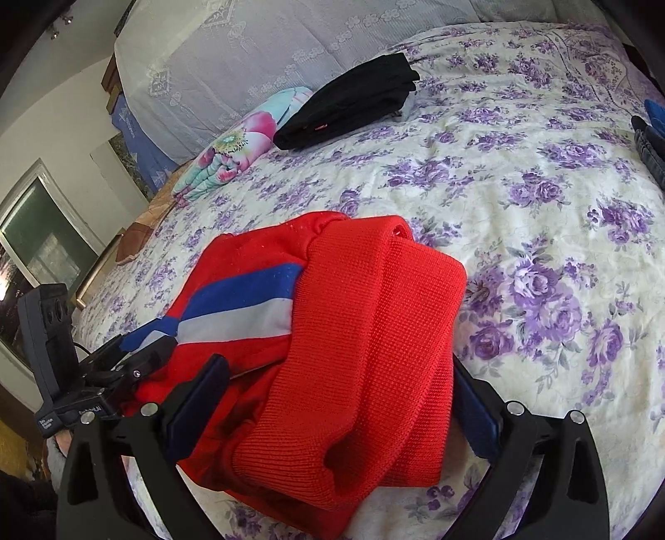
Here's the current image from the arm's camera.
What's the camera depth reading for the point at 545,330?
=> 8.1 cm
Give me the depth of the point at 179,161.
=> 108.1 cm
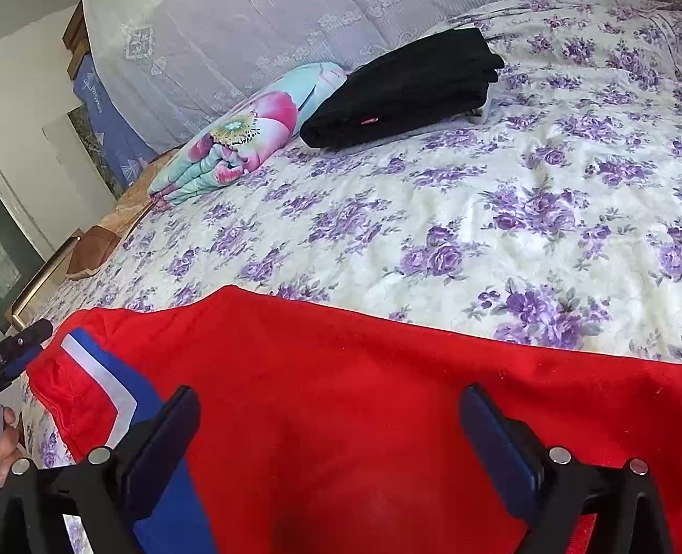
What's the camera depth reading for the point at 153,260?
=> 45.5 cm
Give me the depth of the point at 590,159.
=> 19.6 cm
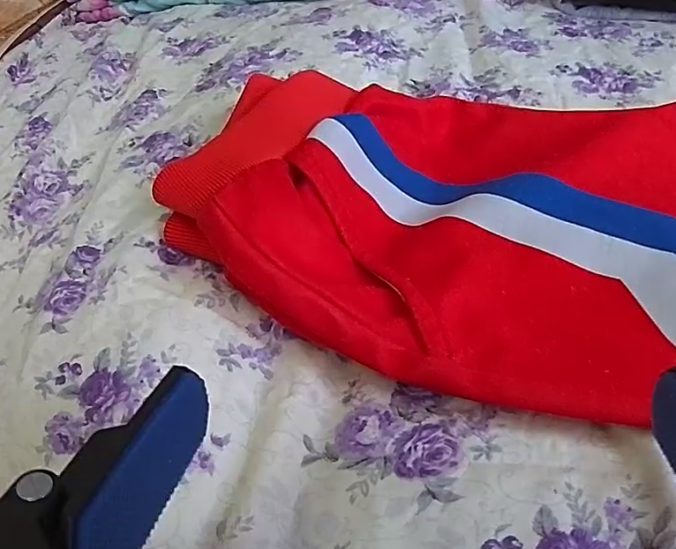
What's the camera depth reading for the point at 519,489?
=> 14.3 cm
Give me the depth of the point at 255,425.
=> 17.2 cm
